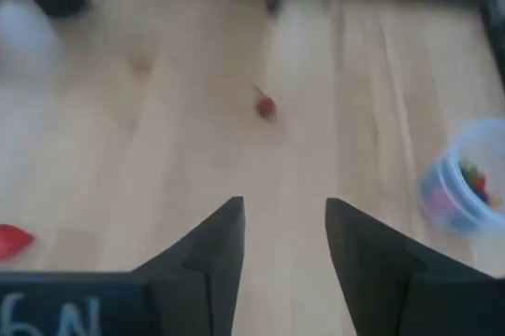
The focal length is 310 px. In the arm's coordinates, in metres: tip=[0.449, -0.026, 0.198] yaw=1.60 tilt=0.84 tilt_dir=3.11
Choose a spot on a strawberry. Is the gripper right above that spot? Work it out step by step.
Strawberry: pixel (2, 239)
Going straight down, the gripper lands at: (247, 283)
Error right in the image ≈ -0.216 m
Error up in the image ≈ 0.029 m
Image right, in the arm's axes = (cos(yaw), sin(yaw)) = (cos(1.60), sin(1.60)) = (-0.029, 1.000)
Image up, in the arm's axes = (-sin(yaw), cos(yaw)) = (-1.000, -0.029)
Move = error right × image right + error up × image up = -0.216 × (-0.029, 1.000) + 0.029 × (-1.000, -0.029) = (-0.023, -0.217) m
Target = tip + move = (0.449, -0.026) + (-0.023, -0.217) = (0.426, -0.243) m
Distance to move = √((-0.023)² + (-0.217)²) = 0.218 m
Lined up (within 0.02 m)? 0.218 ≥ 0.02, so no
